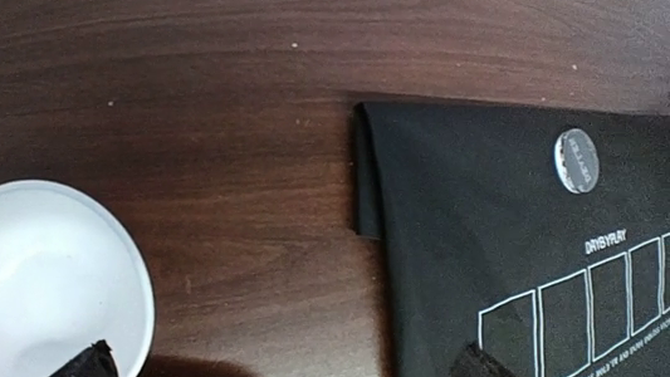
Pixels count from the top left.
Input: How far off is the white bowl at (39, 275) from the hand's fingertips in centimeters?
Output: roughly 17.5cm
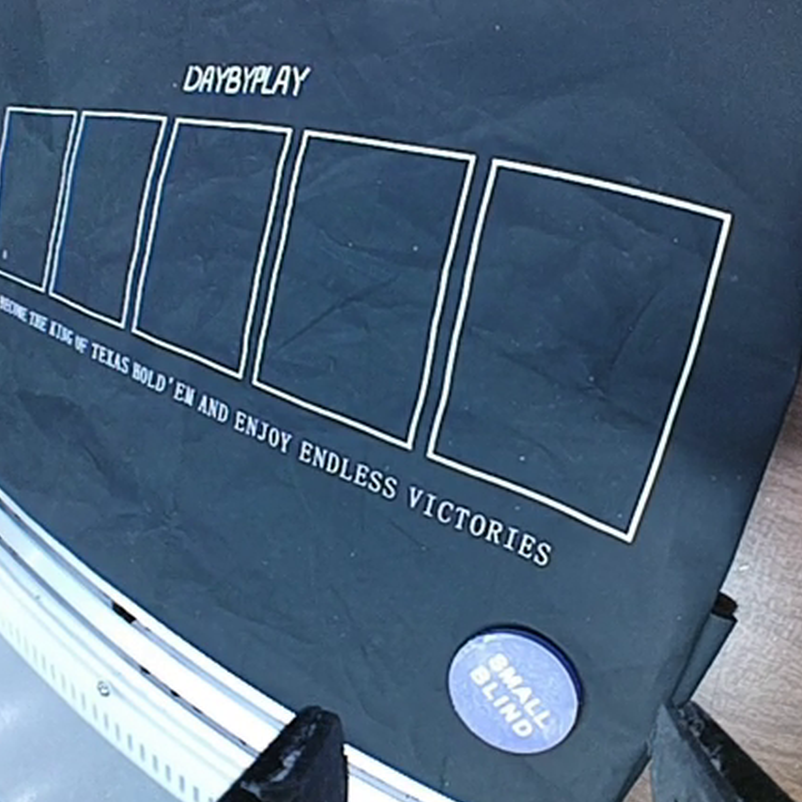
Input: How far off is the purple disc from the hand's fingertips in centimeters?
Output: roughly 11.6cm
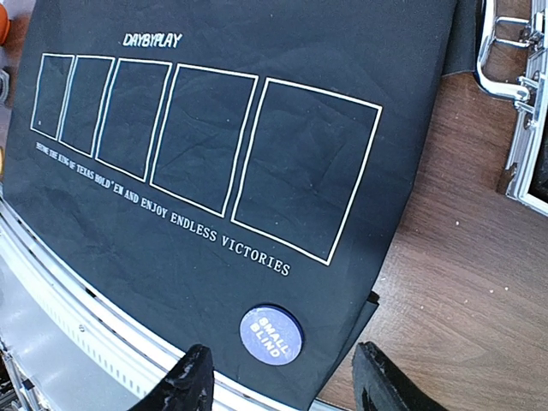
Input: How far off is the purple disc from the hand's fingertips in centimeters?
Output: roughly 10.5cm
